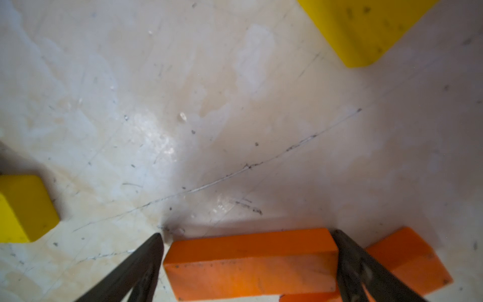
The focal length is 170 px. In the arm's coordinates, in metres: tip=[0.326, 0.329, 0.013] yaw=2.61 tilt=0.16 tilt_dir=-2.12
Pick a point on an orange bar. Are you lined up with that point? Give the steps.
Orange bar: at (250, 264)
Spot straight below the gripper: (242, 246)
Gap right in the picture ≈ 0.004 m
Gap up in the picture ≈ 0.001 m
Picture right, in the arm's axes = (cos(yaw), sin(yaw)) = (cos(2.61), sin(2.61)) = (-0.862, 0.507)
Picture up, in the arm's axes = (-sin(yaw), cos(yaw)) = (-0.507, -0.862)
Move = gap right · picture right + gap up · picture up = 0.004 · (-0.862, 0.507) + 0.001 · (-0.507, -0.862) = (-0.004, 0.001) m
Target = tip + move = (0.326, 0.329) + (-0.004, 0.001) = (0.322, 0.330) m
Length of the move = √((-0.004)² + 0.001²) = 0.004 m
Lined up (within 0.02 m)? 0.004 < 0.02, so yes
